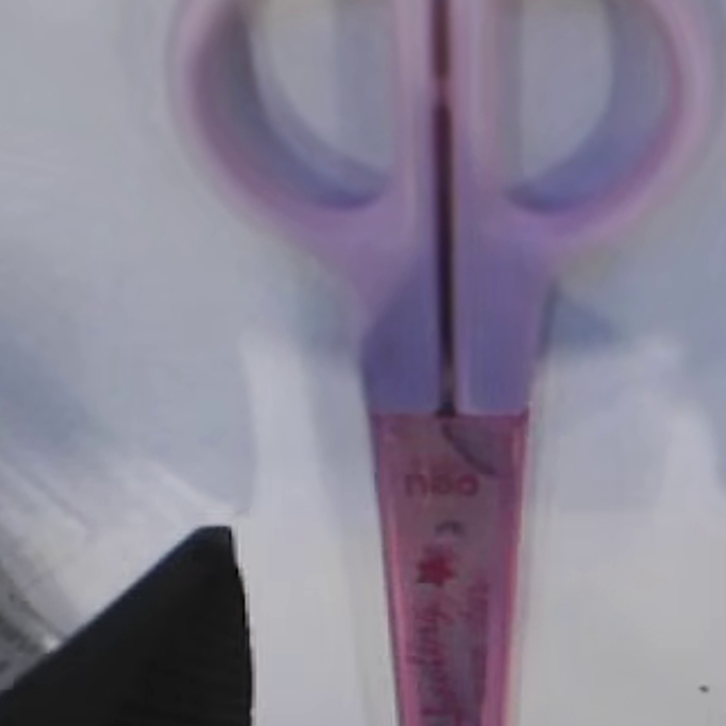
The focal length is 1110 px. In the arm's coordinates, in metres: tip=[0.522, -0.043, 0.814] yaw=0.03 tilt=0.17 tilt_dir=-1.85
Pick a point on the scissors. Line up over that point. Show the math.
Scissors: pixel (448, 409)
Going straight down, the gripper lands at: (520, 477)
Gap right in the image ≈ -0.008 m
Gap up in the image ≈ 0.009 m
Image right, in the arm's axes = (cos(yaw), sin(yaw)) = (cos(0.03), sin(0.03)) = (1.000, 0.030)
Image up, in the arm's axes = (-sin(yaw), cos(yaw)) = (-0.030, 1.000)
Move = gap right × image right + gap up × image up = -0.008 × (1.000, 0.030) + 0.009 × (-0.030, 1.000) = (-0.008, 0.009) m
Goal = tip + move = (0.522, -0.043) + (-0.008, 0.009) = (0.514, -0.034) m
Distance to move = √((-0.008)² + 0.009²) = 0.012 m
Lined up before the move (within 0.02 m)? 0.012 < 0.02, so yes
